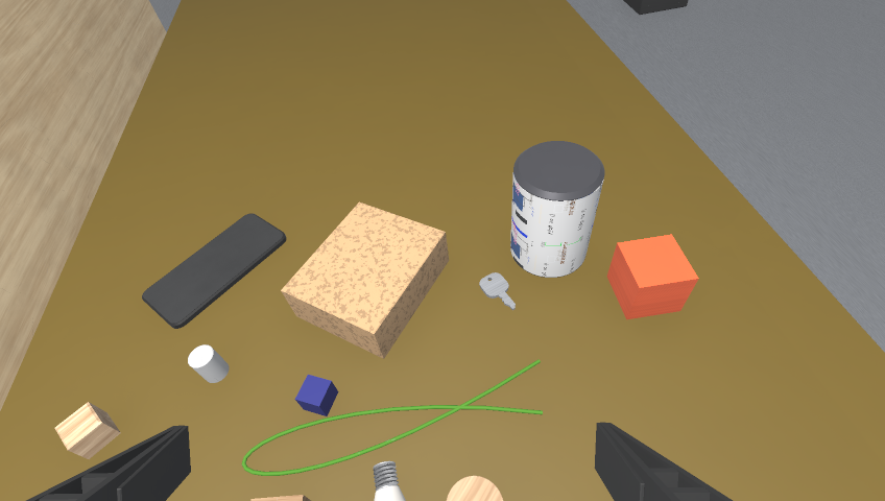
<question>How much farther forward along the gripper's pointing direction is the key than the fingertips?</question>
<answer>Something like 12.3 inches.</answer>
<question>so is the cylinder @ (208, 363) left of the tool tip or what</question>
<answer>yes</answer>
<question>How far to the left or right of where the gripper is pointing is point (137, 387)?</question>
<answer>9.9 inches left or so.</answer>
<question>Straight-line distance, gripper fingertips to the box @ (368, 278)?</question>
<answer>About 11.4 inches.</answer>
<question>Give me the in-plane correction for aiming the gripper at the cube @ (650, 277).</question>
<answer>Approximately 7.4 inches right and 0.1 inches up.</answer>
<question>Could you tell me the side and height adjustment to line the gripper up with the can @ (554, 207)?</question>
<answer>That's 4.2 inches right and 2.3 inches up.</answer>
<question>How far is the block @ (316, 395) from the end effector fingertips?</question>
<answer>I'd put it at 10.4 inches.</answer>
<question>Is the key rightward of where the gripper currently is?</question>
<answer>yes</answer>
